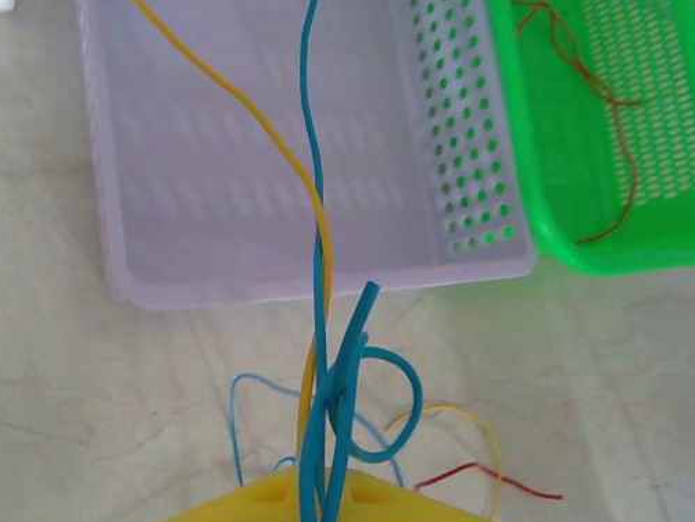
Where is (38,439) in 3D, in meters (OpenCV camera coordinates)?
(-0.152, 0.087, 0.253)

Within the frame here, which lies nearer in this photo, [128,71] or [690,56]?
[128,71]

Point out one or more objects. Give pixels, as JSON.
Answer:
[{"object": "cables", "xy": [318, 163]}]

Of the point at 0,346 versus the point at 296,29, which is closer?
the point at 0,346

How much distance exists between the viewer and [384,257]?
0.386 m

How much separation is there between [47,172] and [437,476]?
31.2cm

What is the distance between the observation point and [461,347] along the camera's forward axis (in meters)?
0.411

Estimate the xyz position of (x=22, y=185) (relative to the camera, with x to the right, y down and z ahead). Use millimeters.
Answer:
(-168, -39, 273)

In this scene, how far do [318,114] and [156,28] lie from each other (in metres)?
0.115

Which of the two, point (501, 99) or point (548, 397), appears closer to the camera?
point (501, 99)

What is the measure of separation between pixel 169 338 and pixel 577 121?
1.425 feet

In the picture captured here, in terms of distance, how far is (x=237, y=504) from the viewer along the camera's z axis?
0.239 feet

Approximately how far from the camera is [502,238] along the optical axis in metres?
0.362

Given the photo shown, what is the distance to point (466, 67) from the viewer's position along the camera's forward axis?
15.02 inches

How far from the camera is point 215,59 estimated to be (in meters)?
0.345

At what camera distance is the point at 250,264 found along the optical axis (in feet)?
1.085

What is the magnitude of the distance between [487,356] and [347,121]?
206 millimetres

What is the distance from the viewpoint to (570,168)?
51.7cm
